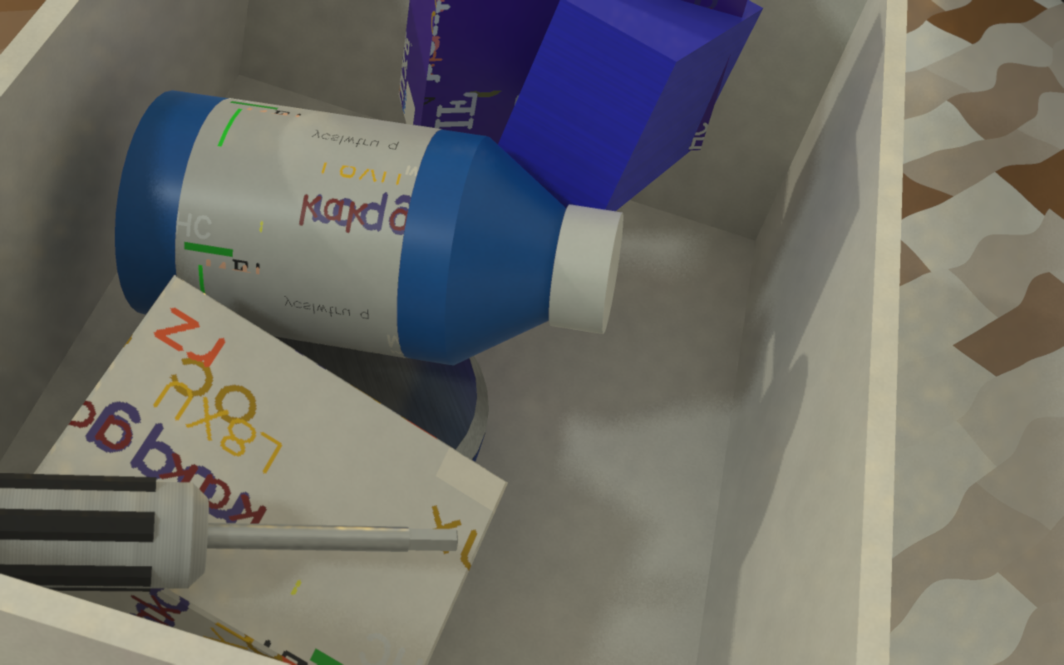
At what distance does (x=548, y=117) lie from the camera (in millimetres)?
376

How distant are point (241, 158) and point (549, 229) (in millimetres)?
74

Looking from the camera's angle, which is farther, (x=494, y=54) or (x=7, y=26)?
(x=7, y=26)

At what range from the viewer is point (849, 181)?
1.303 feet

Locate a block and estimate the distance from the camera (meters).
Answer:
[619, 94], 0.367 meters

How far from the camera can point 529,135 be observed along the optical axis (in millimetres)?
380

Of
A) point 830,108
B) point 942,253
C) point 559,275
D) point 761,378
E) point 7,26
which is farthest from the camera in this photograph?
point 942,253

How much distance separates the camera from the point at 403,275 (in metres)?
0.346

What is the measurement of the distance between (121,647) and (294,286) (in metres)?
0.136

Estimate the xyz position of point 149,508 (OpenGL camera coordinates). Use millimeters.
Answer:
(-72, -33, -284)

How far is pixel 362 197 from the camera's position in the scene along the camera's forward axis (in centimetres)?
34.6

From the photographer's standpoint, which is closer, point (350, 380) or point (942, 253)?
point (350, 380)

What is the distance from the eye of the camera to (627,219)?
0.517 metres

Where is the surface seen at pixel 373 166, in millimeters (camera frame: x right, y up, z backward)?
(-37, 38, -349)

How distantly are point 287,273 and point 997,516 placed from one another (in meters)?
0.241

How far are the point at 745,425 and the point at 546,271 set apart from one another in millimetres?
107

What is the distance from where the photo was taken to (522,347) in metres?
0.462

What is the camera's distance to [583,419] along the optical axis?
0.447 metres
